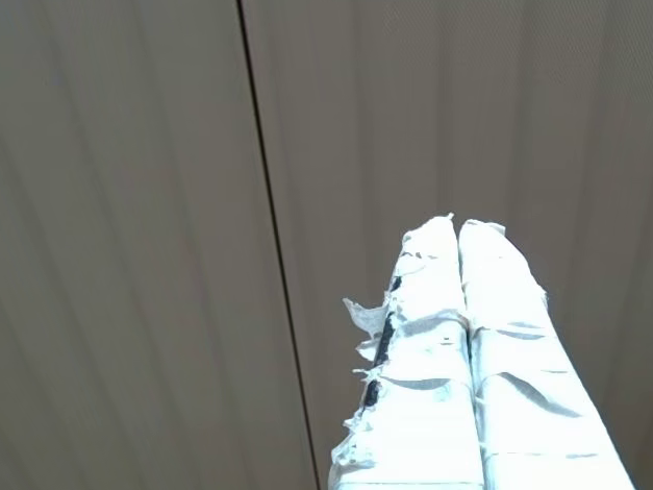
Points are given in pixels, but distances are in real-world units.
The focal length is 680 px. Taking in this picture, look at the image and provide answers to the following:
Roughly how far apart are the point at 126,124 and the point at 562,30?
0.237 metres

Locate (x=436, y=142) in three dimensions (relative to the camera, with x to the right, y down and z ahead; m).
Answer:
(0.064, -0.058, 0.384)

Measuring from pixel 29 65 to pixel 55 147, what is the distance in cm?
4.6

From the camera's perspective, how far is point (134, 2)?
1.129 feet

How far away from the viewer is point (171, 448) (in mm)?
540

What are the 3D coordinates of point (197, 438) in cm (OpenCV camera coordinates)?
(-9.9, 15.1, 53.2)

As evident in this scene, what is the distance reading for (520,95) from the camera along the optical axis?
36.8cm

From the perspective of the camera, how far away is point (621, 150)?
0.386 meters

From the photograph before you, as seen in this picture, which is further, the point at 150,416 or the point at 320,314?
the point at 150,416

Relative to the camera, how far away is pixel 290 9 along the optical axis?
34.4cm

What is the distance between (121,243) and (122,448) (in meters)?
0.200

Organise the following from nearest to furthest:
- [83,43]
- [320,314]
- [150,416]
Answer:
[83,43]
[320,314]
[150,416]

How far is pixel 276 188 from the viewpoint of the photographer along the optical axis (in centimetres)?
40.2

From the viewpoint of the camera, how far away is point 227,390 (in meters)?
0.500

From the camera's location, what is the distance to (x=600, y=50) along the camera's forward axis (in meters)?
0.354

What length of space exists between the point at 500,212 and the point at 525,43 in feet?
0.341

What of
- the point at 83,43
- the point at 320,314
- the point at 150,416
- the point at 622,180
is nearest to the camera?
the point at 83,43

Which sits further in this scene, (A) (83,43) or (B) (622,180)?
(B) (622,180)

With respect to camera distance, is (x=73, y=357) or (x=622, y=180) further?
(x=73, y=357)

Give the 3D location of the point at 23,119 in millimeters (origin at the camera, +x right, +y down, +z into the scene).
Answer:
(-159, -66, 381)

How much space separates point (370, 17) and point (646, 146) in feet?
0.589

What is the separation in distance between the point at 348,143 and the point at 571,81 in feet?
0.418

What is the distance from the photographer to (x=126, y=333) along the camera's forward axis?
46.8cm
